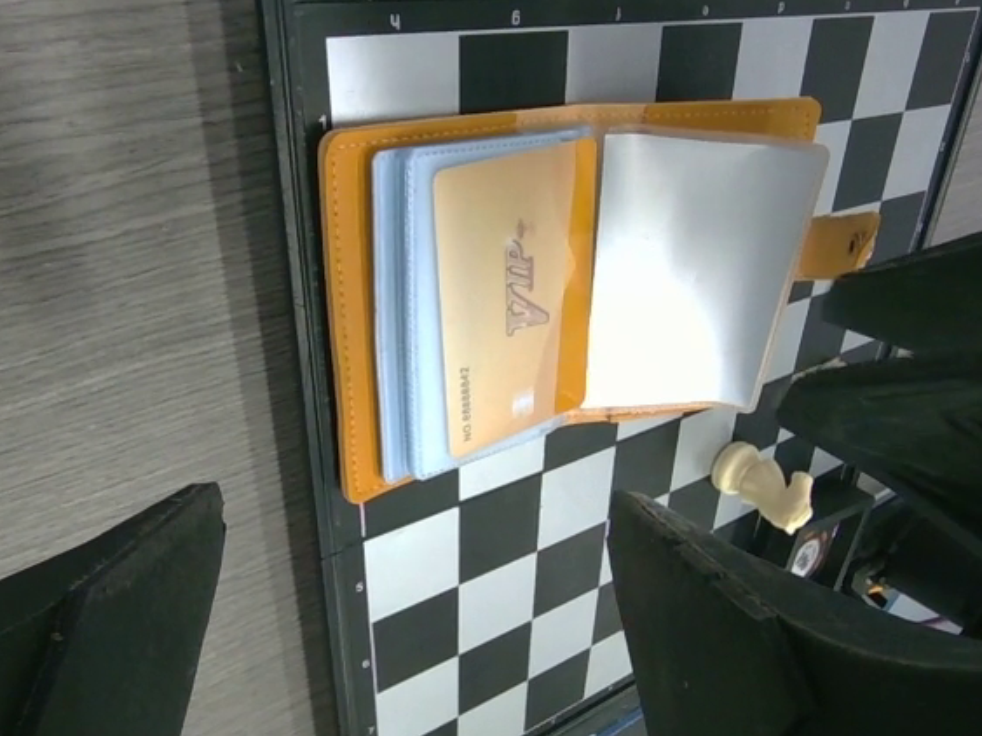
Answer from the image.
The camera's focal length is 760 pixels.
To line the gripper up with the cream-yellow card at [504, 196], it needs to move 2.4 cm right.
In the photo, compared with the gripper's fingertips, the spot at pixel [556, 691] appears lower.
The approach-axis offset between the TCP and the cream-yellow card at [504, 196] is 8.7 cm.
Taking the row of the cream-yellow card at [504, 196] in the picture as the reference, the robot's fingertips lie below it.
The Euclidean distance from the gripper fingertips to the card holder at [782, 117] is 17.2 cm.
